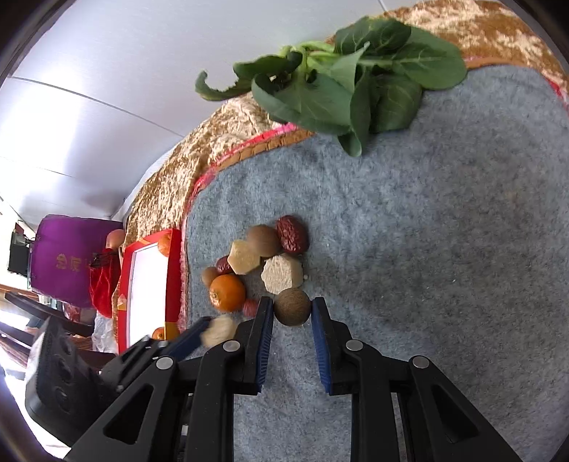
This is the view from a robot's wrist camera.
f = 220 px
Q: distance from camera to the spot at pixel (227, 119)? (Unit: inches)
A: That's 10.8 inches.
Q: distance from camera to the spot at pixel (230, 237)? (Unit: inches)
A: That's 8.1 inches.
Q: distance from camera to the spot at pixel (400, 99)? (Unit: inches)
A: That's 4.1 inches.
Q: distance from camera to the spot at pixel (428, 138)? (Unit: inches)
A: That's 4.1 inches.
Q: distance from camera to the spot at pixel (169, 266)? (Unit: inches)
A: That's 9.4 inches.
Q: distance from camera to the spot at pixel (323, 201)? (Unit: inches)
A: That's 6.0 inches.
